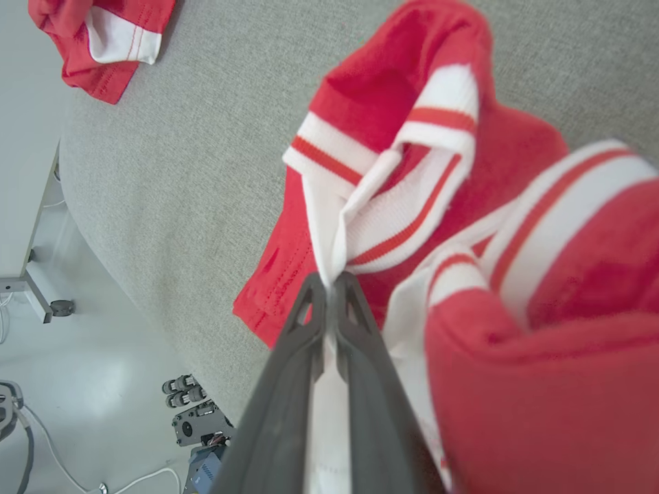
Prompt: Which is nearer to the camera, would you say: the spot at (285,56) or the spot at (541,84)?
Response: the spot at (541,84)

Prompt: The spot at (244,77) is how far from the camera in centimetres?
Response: 18.9 cm

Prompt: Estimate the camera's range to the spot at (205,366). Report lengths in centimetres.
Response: 22.5 cm

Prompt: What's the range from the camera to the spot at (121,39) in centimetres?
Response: 22.4 cm

